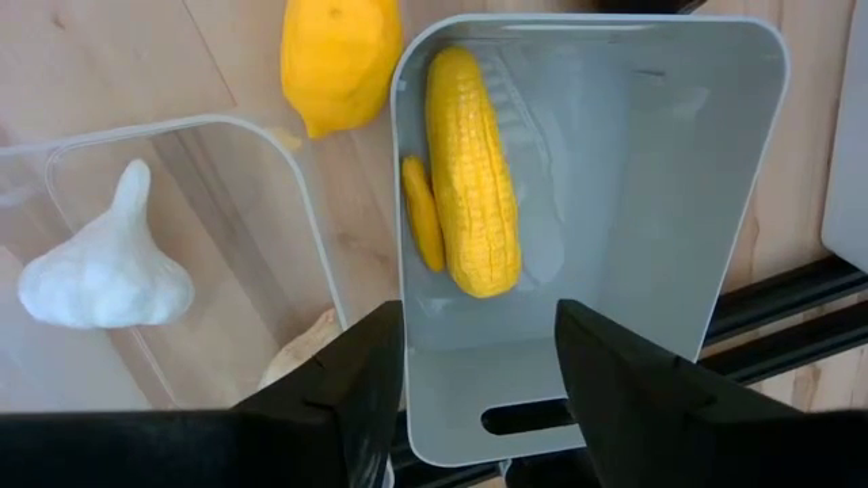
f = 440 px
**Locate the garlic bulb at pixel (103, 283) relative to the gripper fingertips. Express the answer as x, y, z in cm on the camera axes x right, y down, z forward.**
(-14.2, -0.4, 6.2)

